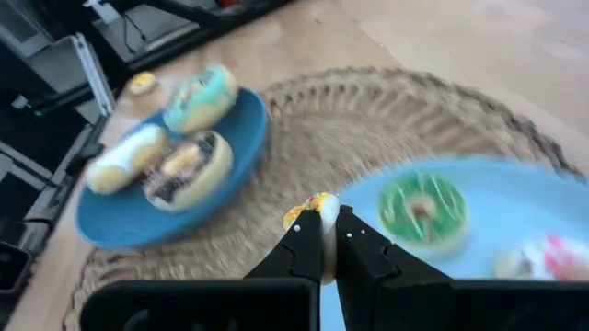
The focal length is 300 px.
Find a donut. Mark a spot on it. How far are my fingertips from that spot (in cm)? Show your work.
Where the fingertips would meet: pixel (326, 219), depth ≈ 10.9 cm
Donut: pixel (190, 170), depth ≈ 23.8 cm
Ahead = object depth - fingertip depth = 23.8 - 10.9 = 12.9 cm
Right of the fingertips ≈ -9.6 cm
Down from the fingertips ≈ -1.7 cm
Distance = √(ahead² + right² + down²) = √(12.9² + (-9.6)² + (-1.7)²) = 16.2 cm
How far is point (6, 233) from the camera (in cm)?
29.4
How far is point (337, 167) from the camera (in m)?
0.236
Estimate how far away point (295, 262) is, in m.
0.065
